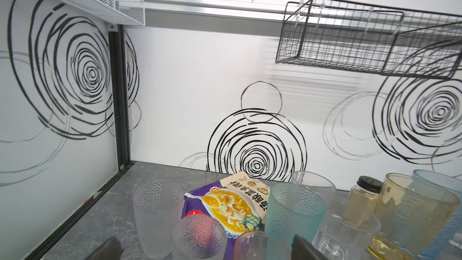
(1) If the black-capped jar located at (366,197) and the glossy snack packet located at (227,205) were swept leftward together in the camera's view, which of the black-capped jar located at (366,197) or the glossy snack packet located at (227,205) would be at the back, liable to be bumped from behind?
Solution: the black-capped jar
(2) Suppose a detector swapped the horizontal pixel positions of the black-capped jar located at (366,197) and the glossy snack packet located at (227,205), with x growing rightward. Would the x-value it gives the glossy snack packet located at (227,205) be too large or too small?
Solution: too large
